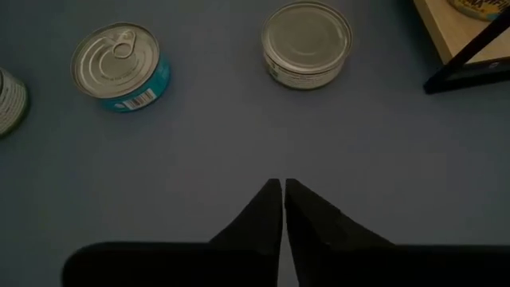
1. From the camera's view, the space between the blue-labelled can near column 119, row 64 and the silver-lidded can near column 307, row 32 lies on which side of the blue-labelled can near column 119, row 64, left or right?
right
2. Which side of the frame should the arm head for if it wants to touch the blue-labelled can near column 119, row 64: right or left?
left
